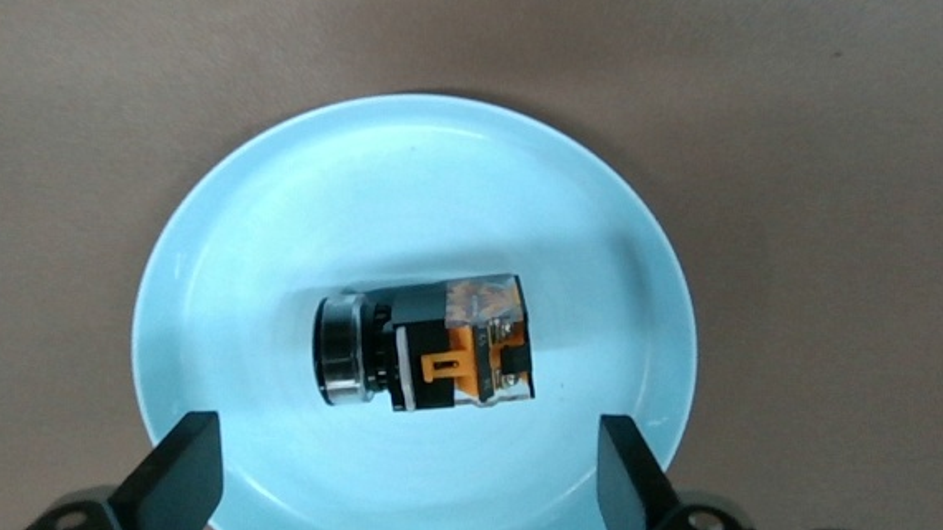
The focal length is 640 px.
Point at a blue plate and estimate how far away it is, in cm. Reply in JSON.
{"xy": [246, 233], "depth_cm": 21.0}
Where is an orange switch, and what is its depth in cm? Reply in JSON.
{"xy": [430, 344], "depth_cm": 18.9}
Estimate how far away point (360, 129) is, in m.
0.20
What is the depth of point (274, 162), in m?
0.20
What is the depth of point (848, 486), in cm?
24.4
